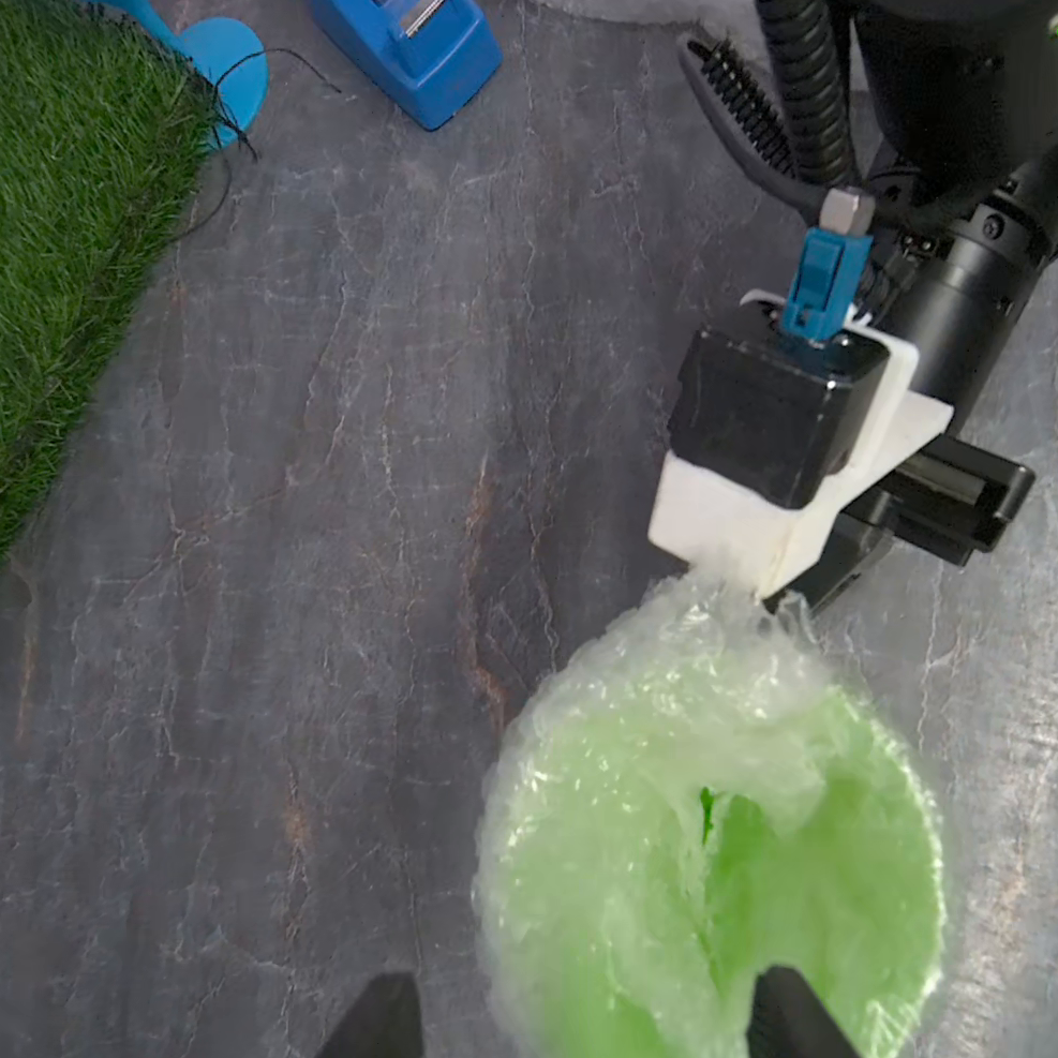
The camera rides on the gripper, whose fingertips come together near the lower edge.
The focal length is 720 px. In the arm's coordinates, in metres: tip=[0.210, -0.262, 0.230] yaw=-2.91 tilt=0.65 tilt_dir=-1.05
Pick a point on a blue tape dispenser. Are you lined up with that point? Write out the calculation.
Blue tape dispenser: pixel (407, 26)
Spot straight below the gripper: (682, 813)
Error right in the image ~ -0.110 m
Error up in the image ~ 0.325 m
Image right, in the arm's axes = (cos(yaw), sin(yaw)) = (cos(-2.91), sin(-2.91)) = (-0.973, -0.230)
Image up, in the arm's axes = (-sin(yaw), cos(yaw)) = (0.230, -0.973)
Move = error right * image right + error up * image up = -0.110 * (-0.973, -0.230) + 0.325 * (0.230, -0.973) = (0.182, -0.291) m
Target = tip + move = (0.210, -0.262) + (0.182, -0.291) = (0.392, -0.553) m
Distance to move = sqrt(0.182**2 + (-0.291)**2) = 0.343 m
Lined up (within 0.02 m)? 0.343 >= 0.02, so no
